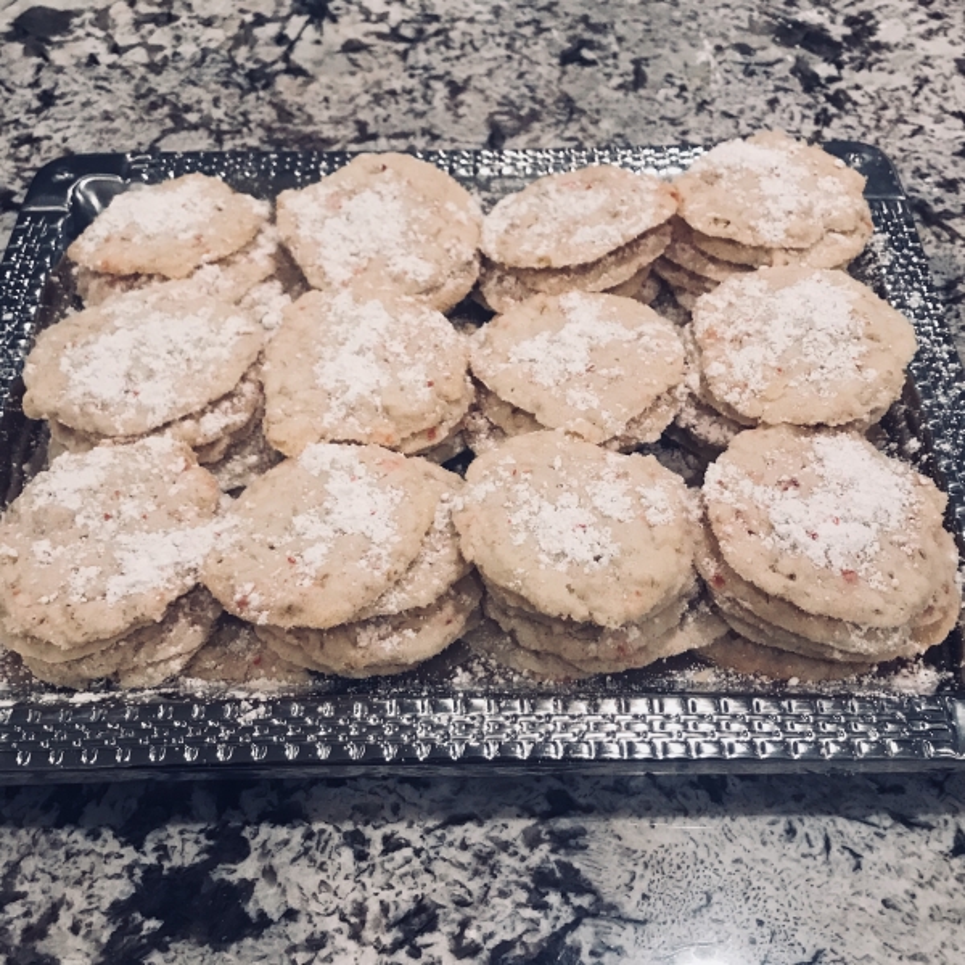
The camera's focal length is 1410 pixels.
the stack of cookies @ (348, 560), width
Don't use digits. Seven centimetres.
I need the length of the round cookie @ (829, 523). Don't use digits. Seven centimetres.
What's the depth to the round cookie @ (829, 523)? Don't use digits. Thirty-eight centimetres.
